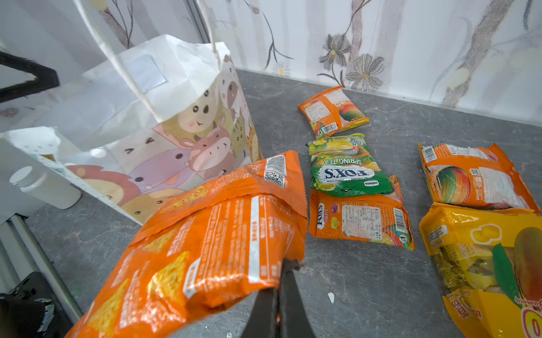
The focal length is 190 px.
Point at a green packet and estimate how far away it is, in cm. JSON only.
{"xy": [347, 173], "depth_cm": 35.0}
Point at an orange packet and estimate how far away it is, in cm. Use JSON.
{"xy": [207, 251], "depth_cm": 8.9}
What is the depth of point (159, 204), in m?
0.191
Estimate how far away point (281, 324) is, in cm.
6.1
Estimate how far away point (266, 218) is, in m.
0.094
